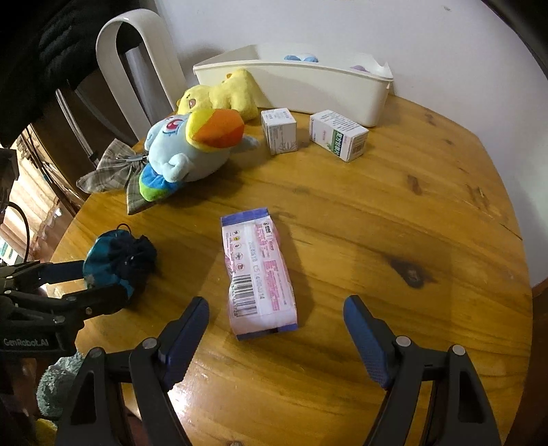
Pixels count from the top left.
Question: Give a pixel on a wooden table, and its distance along the optical axis in cm.
Answer: 343,220, 17.3 centimeters

